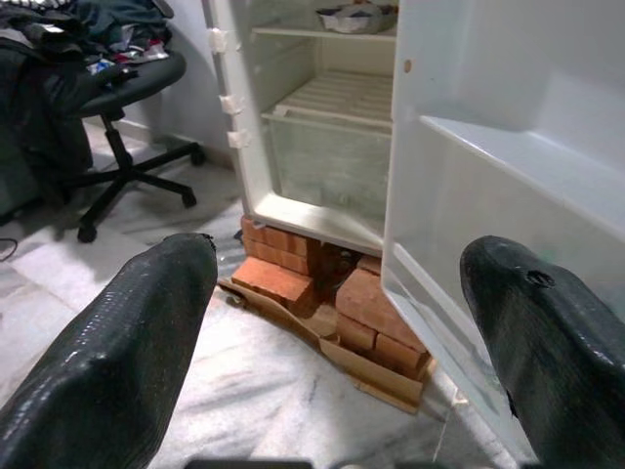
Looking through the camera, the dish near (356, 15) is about 69.0 cm away.
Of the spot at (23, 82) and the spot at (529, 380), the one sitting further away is the spot at (23, 82).
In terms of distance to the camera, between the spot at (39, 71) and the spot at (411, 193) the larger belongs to the spot at (39, 71).
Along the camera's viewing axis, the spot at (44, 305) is 113.1 cm out.
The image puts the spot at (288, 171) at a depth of 98.7 cm.
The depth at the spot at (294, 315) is 103.1 cm.
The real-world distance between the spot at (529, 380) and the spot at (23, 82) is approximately 127.4 cm.
